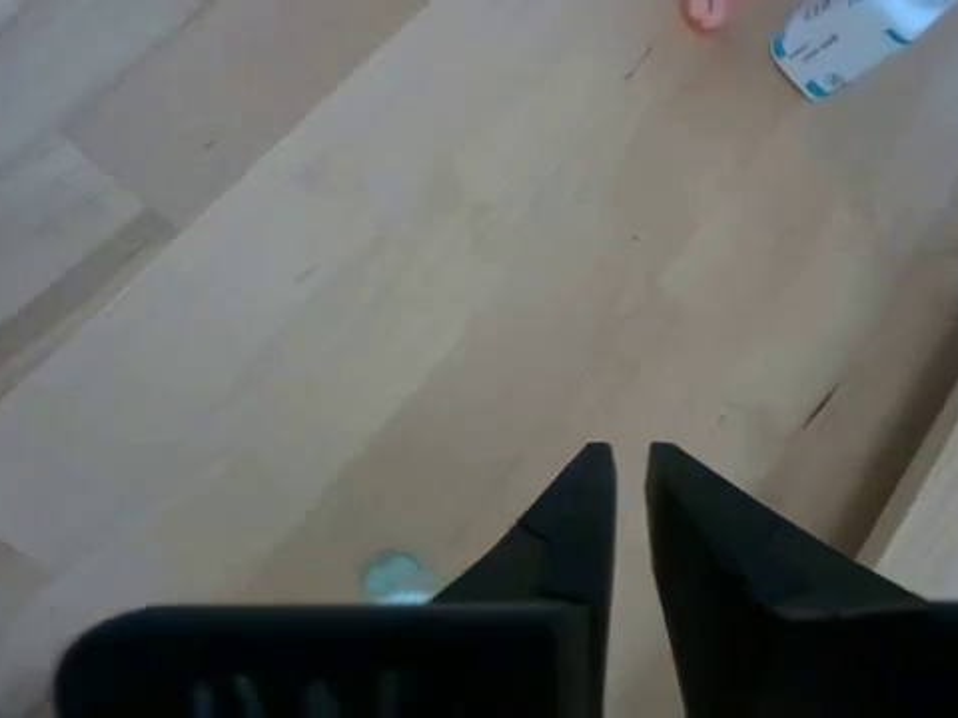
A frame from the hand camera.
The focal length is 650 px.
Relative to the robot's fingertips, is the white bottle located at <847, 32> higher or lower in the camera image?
higher
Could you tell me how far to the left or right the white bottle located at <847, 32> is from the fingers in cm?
right 10.5
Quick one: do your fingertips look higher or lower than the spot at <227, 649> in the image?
higher
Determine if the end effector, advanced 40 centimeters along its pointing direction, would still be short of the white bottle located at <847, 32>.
no
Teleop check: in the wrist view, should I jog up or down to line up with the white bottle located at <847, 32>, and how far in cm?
up 9.4
